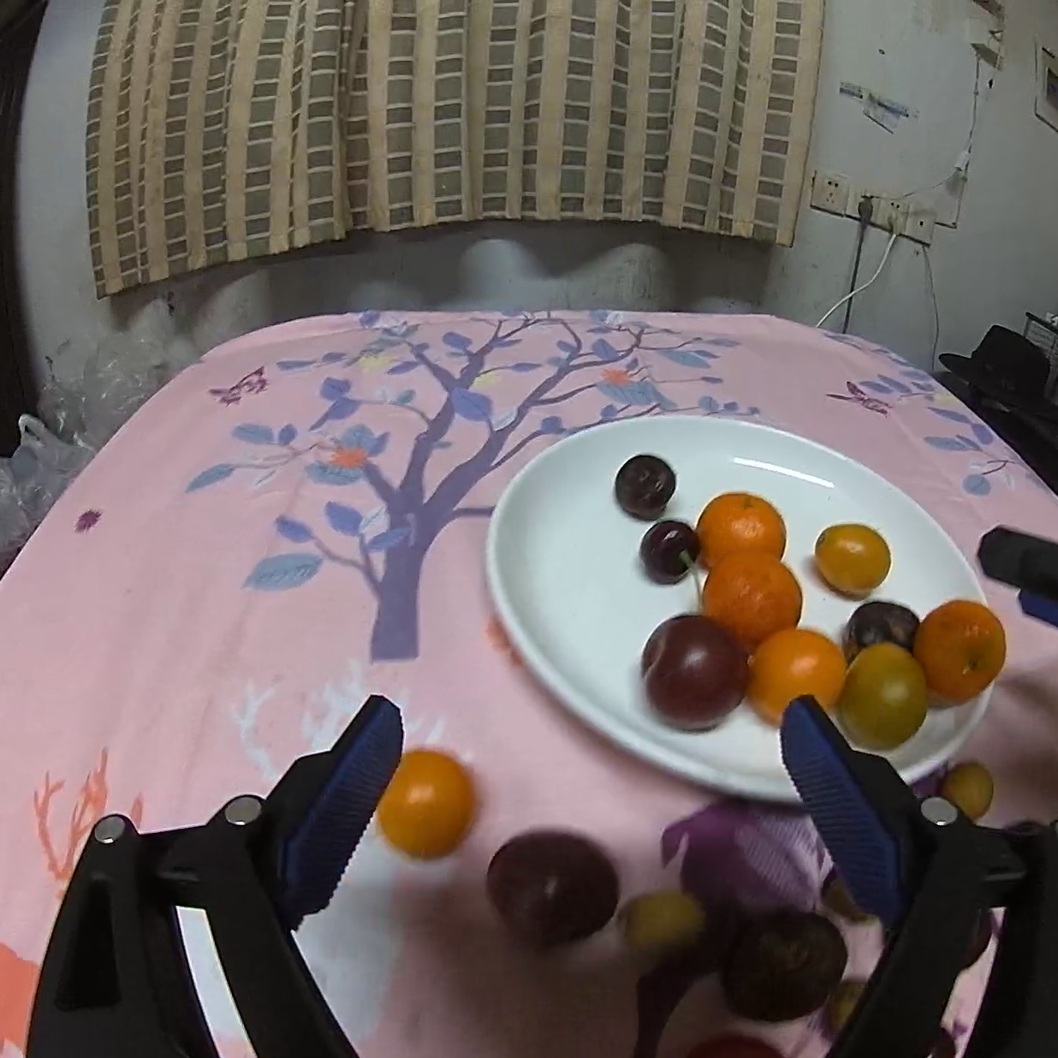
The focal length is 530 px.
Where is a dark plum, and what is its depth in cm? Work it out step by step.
Location: (694, 673)
Endpoints: (653, 711), (730, 634)
Apparent size = √((730 - 653)² + (711 - 634)²) = 109 px
Actual size ≈ 3.9 cm
Distance = focal length · actual size / apparent size = 530 · 3.9 / 109 = 19.0 cm
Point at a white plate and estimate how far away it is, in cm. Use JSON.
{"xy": [564, 600], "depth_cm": 24.0}
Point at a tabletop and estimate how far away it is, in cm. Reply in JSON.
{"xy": [170, 617], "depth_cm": 21.0}
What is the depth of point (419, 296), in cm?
88.8
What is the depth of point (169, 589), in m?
0.222
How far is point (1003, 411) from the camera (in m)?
0.898
